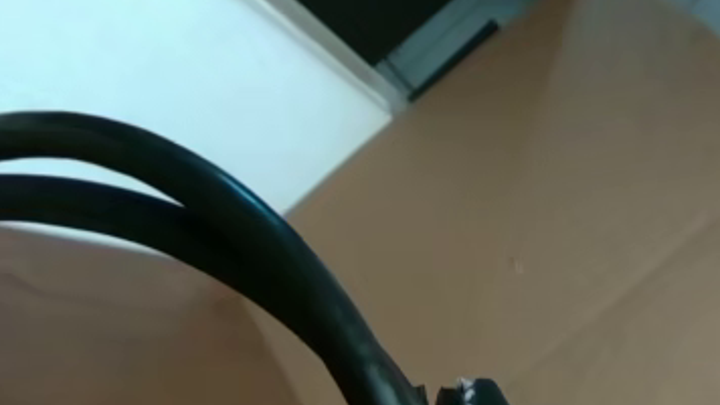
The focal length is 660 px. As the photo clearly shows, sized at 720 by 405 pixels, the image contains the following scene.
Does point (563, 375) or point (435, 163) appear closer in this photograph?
point (563, 375)

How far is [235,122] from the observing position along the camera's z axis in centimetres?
83.0

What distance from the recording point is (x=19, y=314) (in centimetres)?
68.0

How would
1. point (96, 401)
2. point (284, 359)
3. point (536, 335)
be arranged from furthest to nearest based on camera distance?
point (284, 359) → point (536, 335) → point (96, 401)

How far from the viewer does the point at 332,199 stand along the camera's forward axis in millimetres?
1025

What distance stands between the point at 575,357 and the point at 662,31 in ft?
1.530

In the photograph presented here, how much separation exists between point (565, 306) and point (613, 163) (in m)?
0.205

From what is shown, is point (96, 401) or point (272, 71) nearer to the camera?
point (96, 401)

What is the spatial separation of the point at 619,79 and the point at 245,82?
50.6 centimetres

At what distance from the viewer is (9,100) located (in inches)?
25.11

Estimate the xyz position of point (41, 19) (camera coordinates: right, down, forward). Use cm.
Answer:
(-27.1, -15.8, 59.2)

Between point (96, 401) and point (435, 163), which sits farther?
point (435, 163)

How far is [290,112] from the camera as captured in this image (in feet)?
2.872

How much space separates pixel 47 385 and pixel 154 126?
0.939ft

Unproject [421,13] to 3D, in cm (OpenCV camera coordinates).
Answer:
(9.8, -29.5, 101.2)

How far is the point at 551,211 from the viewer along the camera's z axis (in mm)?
881

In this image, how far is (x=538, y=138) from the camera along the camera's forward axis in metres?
0.910

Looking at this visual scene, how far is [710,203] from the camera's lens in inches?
31.47

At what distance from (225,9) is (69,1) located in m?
0.149

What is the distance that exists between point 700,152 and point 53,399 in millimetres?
786

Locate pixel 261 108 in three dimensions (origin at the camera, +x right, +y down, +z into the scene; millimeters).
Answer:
(-120, -118, 839)

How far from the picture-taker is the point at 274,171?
95.7 cm

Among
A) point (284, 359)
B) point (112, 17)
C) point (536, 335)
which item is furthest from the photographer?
point (284, 359)
